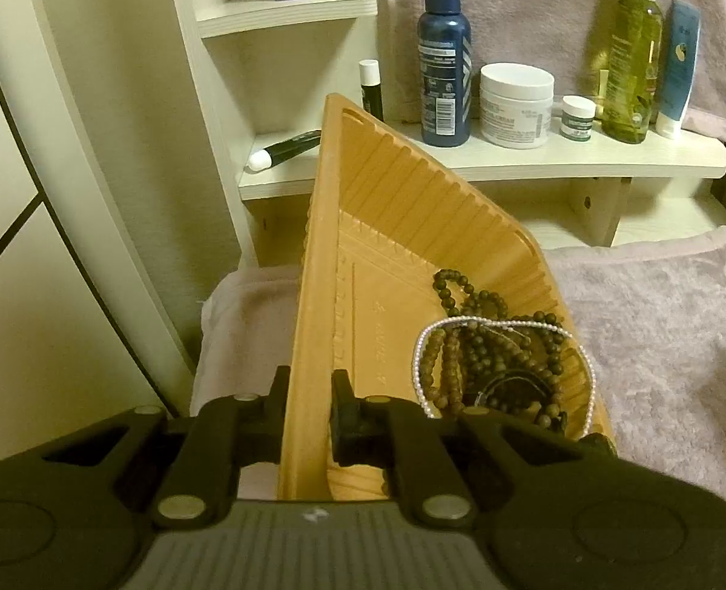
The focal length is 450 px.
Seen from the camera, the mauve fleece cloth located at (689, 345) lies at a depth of 300 millimetres.
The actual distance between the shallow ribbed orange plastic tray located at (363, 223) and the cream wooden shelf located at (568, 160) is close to 178 millimetres.
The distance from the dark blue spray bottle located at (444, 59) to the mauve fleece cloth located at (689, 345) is 300 millimetres.
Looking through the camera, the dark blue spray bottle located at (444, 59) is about 293 millimetres away.
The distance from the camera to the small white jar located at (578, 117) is 332 millimetres.
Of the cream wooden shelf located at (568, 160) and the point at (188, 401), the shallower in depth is the cream wooden shelf located at (568, 160).
